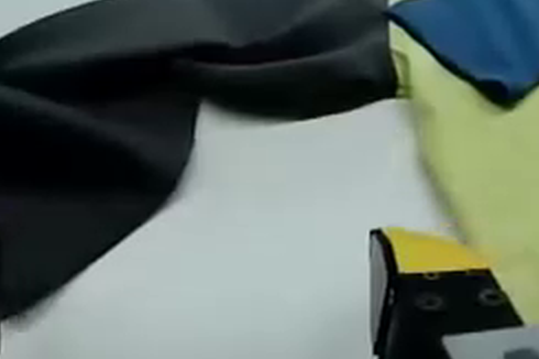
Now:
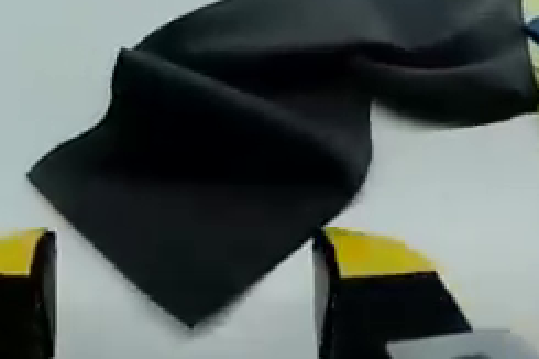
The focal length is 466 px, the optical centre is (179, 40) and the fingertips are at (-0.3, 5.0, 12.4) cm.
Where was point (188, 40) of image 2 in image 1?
[8, 57]
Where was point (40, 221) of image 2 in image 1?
out of view
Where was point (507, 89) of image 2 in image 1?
[355, 76]
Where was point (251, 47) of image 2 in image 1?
[68, 58]
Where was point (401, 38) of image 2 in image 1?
[235, 36]
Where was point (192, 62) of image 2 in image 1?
[9, 79]
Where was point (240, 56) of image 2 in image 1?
[56, 68]
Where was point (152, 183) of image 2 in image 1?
out of view
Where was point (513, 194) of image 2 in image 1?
[363, 184]
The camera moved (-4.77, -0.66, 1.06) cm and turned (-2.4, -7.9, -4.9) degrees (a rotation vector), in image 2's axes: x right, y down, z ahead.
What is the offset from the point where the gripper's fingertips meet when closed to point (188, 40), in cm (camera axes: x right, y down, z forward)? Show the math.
Match in image 1: (8, 57)
Lens distortion: small
With the camera's turn undone = (8, 57) rotated by (2.4, 7.9, 4.9) degrees = (78, 26)
Parallax in x = 78 − 188 = -110 px
Pixels from centre = 78 − 179 = -101 px
Depth = (focal length × move right − pixels from centre × move ahead) ÷ parallax = (466 × (-4.77) − (-101) × 1.06) ÷ (-110) = (-2222.82 − (-107.06)) ÷ (-110) = -2115.76 ÷ (-110) = 19.2 cm
Right of the camera = (x − centre x) × depth ÷ focal length = (188 − 179) × 19.2 ÷ 466 = 0.4 cm
Down from the camera = (y − centre y) × depth ÷ focal length = (40 − 40) × 19.2 ÷ 466 = 0.0 cm
Offset = (right, down, depth) − fingertips = (0.4, 0.0, 19.2) − (-0.3, 5.0, 12.4) = (0.7, -5.0, 6.8) cm
Between the fingers? no
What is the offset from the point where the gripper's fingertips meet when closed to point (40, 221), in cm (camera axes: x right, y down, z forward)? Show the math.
Match in image 1: out of view, so can't triangulate
Depth ≈ 15.5 cm
Right of the camera ≈ -5.1 cm
Down from the camera ≈ 6.6 cm
Offset = (right, down, depth) − fingertips = (-5.1, 6.6, 15.5) − (-0.3, 5.0, 12.4) = (-4.8, 1.6, 3.1) cm
Between the fingers? no
